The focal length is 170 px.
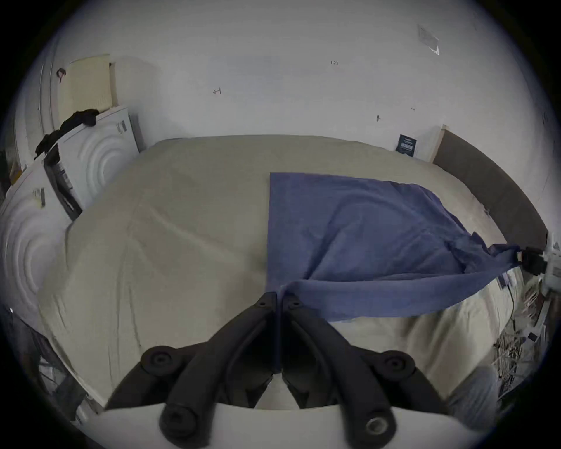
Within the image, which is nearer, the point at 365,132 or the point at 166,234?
the point at 166,234

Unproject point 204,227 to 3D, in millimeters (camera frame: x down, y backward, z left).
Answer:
(4, -308, 151)

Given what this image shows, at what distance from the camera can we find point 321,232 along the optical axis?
0.946 ft

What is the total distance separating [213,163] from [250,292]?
0.464 metres

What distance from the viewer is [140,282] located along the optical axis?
0.694 ft

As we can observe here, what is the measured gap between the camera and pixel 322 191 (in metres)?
0.366

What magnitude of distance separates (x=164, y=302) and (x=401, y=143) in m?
1.427

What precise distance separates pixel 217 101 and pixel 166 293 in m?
0.985

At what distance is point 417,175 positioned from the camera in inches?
23.60

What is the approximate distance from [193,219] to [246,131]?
771mm

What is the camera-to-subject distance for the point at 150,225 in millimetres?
303

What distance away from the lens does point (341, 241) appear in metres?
0.270

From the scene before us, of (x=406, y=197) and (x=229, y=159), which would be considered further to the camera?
(x=229, y=159)

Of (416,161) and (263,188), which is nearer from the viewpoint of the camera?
(263,188)

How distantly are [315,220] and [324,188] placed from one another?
10.7cm

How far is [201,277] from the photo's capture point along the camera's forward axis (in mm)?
236

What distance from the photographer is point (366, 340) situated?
17.4 cm

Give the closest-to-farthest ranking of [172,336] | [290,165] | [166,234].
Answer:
[172,336], [166,234], [290,165]

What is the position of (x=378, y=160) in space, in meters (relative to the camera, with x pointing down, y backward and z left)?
(-0.300, -0.649, -0.454)

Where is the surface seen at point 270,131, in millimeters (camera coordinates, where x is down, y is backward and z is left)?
(-553, -872, 62)

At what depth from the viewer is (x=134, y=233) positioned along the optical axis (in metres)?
0.283

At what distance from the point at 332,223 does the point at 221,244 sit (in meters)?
0.205

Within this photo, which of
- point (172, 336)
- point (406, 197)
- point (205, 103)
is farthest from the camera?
point (205, 103)
